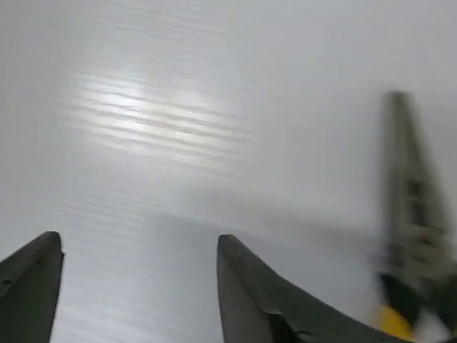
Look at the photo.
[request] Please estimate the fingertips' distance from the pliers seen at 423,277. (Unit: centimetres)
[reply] 11.3
